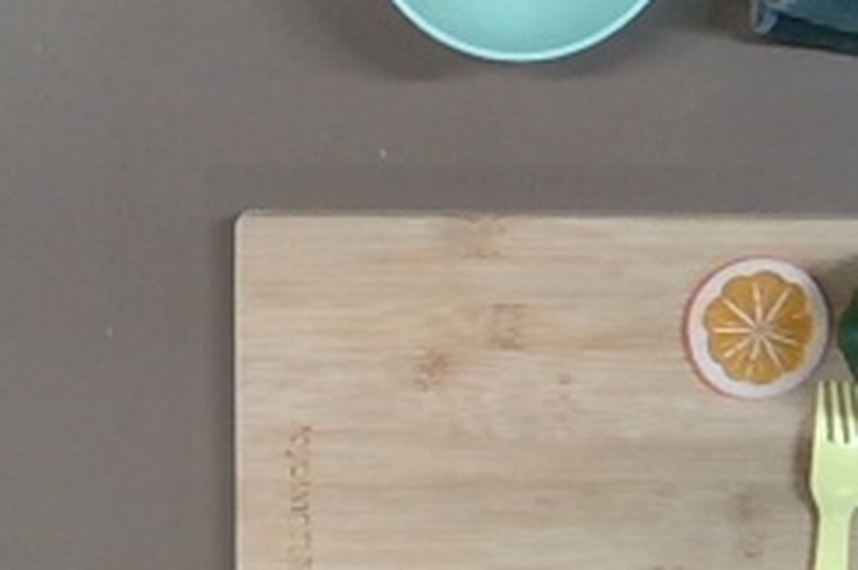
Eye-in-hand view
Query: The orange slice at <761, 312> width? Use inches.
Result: 2.2 inches.
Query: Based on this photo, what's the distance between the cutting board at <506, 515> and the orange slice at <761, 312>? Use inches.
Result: 5.3 inches.
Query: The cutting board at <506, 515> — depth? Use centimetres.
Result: 56.7 centimetres.
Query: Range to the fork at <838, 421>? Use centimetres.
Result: 54.7 centimetres.
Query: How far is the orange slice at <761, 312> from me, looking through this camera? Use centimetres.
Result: 54.3 centimetres.
